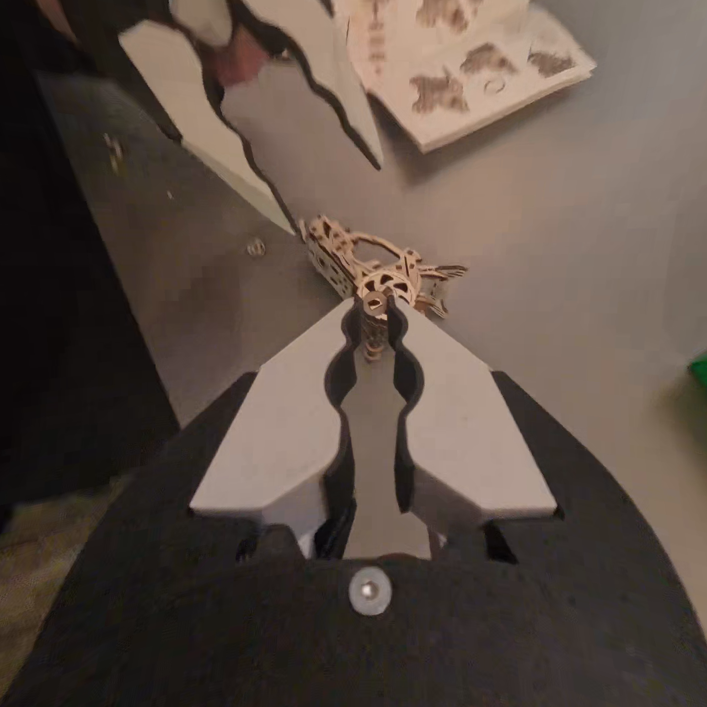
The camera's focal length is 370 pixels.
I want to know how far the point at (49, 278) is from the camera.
Estimated at 279 mm.
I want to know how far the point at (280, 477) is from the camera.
Estimated at 71 mm.
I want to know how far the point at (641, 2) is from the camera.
Estimated at 295 mm.
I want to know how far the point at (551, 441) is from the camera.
Estimated at 75 mm.
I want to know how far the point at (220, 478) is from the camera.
Estimated at 71 mm.
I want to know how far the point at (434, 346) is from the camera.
Estimated at 103 mm.
